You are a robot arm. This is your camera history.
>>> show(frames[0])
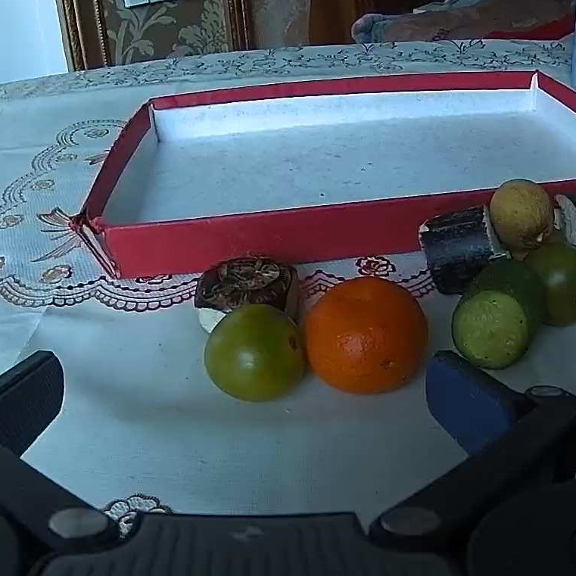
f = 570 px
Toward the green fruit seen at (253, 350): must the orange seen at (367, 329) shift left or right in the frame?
left
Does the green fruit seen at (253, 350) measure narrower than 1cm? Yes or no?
no
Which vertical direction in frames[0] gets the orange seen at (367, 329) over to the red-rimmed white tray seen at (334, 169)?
up
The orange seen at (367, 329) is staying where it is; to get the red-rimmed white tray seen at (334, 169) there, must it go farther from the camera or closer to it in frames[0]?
closer
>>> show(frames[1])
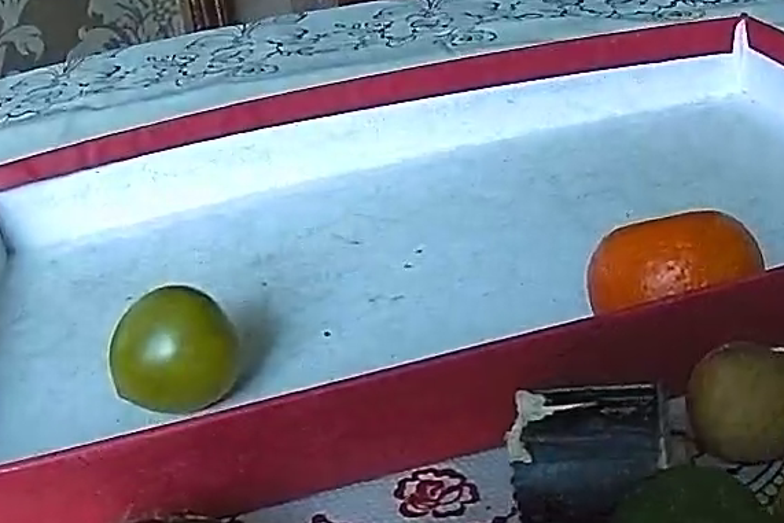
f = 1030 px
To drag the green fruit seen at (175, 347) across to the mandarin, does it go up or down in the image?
up
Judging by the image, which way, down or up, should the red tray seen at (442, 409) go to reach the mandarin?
up
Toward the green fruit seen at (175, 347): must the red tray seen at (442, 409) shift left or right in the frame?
left
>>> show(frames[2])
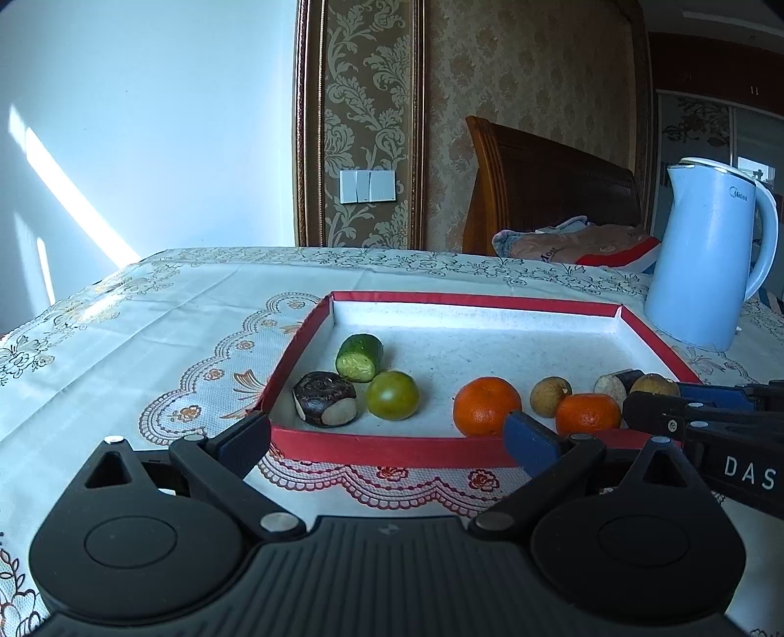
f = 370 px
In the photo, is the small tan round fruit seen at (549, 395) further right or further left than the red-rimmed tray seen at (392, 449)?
right
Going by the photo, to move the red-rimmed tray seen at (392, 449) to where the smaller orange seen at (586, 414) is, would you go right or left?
right
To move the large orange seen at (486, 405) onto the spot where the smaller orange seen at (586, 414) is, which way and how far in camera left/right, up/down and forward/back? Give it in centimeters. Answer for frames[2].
right by 6.3cm, down by 0.7cm, back by 1.3cm
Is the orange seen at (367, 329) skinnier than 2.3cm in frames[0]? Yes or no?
no
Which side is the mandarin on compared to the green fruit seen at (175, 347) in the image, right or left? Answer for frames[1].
right
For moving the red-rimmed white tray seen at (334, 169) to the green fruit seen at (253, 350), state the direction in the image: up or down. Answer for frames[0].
down
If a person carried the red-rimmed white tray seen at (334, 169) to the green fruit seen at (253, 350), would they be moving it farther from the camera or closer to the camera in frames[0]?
closer
